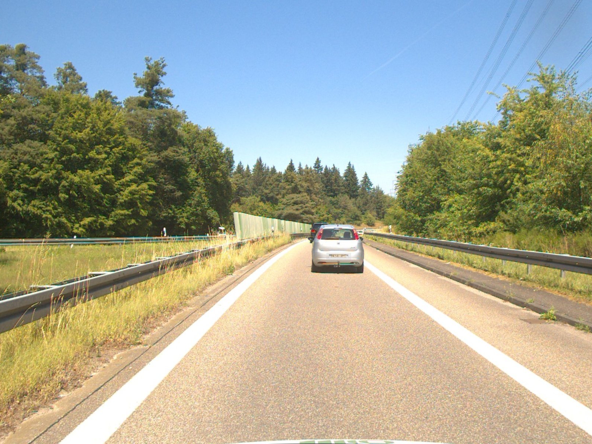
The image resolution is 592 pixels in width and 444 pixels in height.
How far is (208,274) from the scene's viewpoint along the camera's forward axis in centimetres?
1519

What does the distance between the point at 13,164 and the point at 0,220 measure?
25.2ft

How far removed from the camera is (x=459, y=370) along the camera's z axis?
639 cm

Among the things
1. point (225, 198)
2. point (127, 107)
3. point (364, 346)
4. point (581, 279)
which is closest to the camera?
point (364, 346)

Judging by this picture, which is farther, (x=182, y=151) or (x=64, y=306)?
(x=182, y=151)

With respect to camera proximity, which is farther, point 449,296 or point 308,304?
point 449,296

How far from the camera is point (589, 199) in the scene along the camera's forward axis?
25.3 meters

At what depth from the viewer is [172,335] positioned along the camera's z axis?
8119 millimetres

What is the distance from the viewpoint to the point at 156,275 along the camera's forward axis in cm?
1139

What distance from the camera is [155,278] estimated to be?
37.6 ft

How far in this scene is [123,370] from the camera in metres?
6.19

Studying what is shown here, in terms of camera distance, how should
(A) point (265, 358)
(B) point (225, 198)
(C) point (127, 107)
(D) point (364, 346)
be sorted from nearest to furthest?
(A) point (265, 358), (D) point (364, 346), (C) point (127, 107), (B) point (225, 198)

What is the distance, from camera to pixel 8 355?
579cm

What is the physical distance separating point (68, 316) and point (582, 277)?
10.5 metres

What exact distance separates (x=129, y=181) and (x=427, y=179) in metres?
30.7

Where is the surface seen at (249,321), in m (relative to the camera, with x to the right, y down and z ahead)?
(-0.73, 1.49, 9.41)

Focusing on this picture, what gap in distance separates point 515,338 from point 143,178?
2453 inches

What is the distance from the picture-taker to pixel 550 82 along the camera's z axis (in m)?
34.4

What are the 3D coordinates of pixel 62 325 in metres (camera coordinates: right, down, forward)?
(-2.63, 1.11, 6.82)

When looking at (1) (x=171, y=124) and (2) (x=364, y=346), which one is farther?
(1) (x=171, y=124)

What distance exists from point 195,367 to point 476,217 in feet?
121

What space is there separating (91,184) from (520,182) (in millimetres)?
42316

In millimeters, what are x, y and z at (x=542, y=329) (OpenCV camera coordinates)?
(3722, 1542, 8906)
